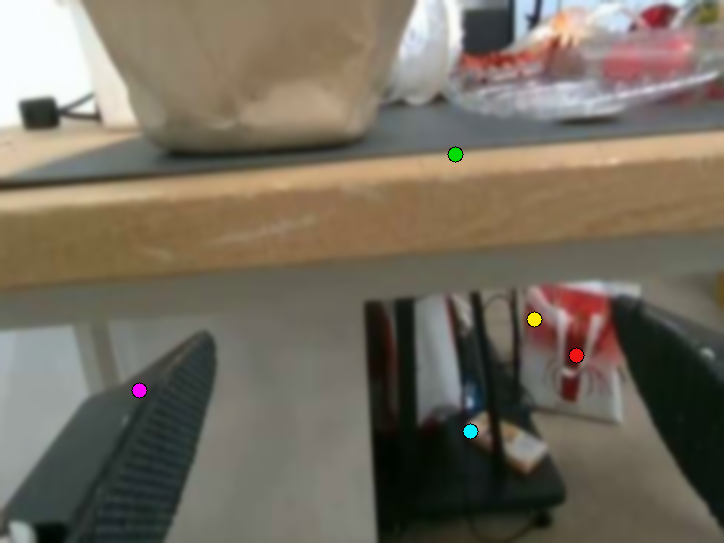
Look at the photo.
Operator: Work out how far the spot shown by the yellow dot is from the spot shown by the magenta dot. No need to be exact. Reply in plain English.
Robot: The spot shown by the yellow dot and the spot shown by the magenta dot are 1394 millimetres apart.
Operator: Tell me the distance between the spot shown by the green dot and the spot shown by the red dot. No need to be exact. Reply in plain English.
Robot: The estimated distance from the spot shown by the red dot to the spot shown by the green dot is 1280 millimetres.
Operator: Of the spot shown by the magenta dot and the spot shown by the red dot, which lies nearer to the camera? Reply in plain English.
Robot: Between the spot shown by the red dot and the spot shown by the magenta dot, the nearer to the camera turns out to be the spot shown by the magenta dot.
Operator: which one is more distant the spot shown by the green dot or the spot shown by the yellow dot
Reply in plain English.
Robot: Of the spot shown by the green dot and the spot shown by the yellow dot, the one farther from the camera is the spot shown by the yellow dot.
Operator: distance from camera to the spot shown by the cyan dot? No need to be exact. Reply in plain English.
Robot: The spot shown by the cyan dot sits 1216 millimetres from the camera.
